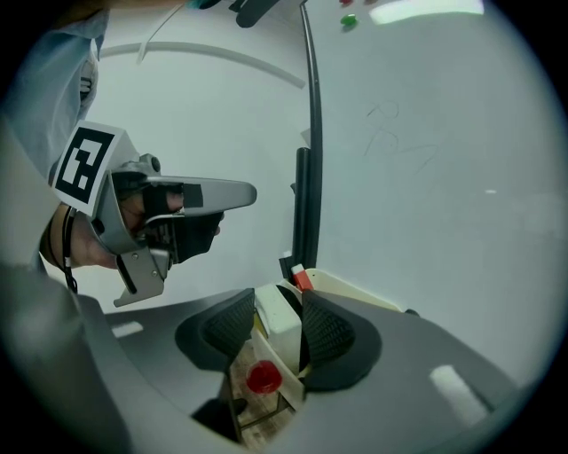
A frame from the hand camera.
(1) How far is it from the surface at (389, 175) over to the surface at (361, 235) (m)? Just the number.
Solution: 0.064
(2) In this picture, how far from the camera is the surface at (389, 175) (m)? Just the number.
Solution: 0.099
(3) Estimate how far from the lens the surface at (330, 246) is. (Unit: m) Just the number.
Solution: 0.159
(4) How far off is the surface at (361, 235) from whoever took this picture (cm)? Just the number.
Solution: 12.7
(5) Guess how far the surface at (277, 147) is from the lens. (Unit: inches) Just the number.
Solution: 32.0
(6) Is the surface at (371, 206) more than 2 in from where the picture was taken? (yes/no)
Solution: Yes.
